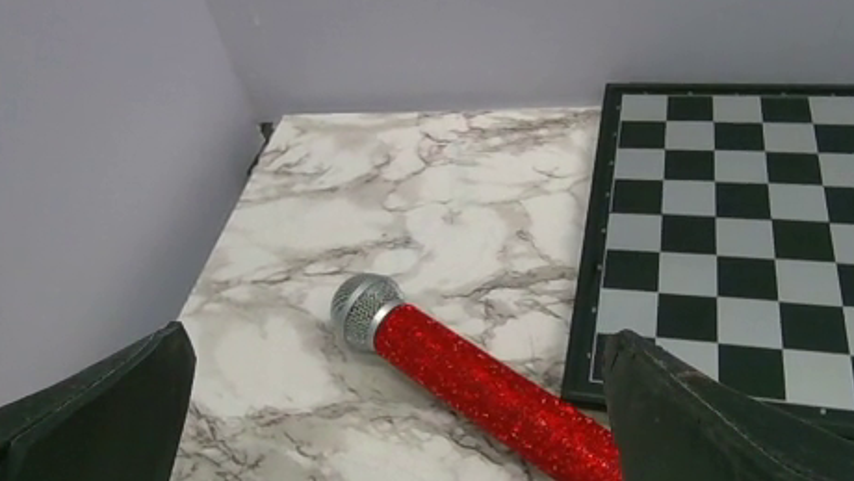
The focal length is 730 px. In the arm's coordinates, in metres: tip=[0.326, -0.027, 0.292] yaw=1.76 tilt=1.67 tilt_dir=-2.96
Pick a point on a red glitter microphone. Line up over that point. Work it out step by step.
Red glitter microphone: pixel (496, 398)
Going straight down, the gripper lands: below the picture
Offset right in the picture ≈ 0.012 m
Offset up in the picture ≈ 0.146 m
Picture right, in the arm's axes = (cos(yaw), sin(yaw)) = (cos(1.76), sin(1.76)) = (-0.188, 0.982)
Picture up, in the arm's axes = (-sin(yaw), cos(yaw)) = (-0.982, -0.188)
Move = offset right × picture right + offset up × picture up = 0.012 × (-0.188, 0.982) + 0.146 × (-0.982, -0.188) = (-0.146, -0.016) m
New position = tip + move = (0.326, -0.027) + (-0.146, -0.016) = (0.180, -0.043) m
Distance to move = √((-0.146)² + (-0.016)²) = 0.147 m
Lined up already (within 0.02 m)? 0.147 ≥ 0.02, so no
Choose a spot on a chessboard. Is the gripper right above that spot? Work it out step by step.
Chessboard: pixel (812, 247)
Going straight down, the gripper lands: below the picture
Offset right in the picture ≈ 0.222 m
Offset up in the picture ≈ 0.245 m
Picture right, in the arm's axes = (cos(yaw), sin(yaw)) = (cos(1.76), sin(1.76)) = (-0.188, 0.982)
Picture up, in the arm's axes = (-sin(yaw), cos(yaw)) = (-0.982, -0.188)
Move = offset right × picture right + offset up × picture up = 0.222 × (-0.188, 0.982) + 0.245 × (-0.982, -0.188) = (-0.282, 0.172) m
New position = tip + move = (0.326, -0.027) + (-0.282, 0.172) = (0.044, 0.145) m
Distance to move = √((-0.282)² + 0.172²) = 0.330 m
Lined up (within 0.02 m)? 0.330 ≥ 0.02, so no
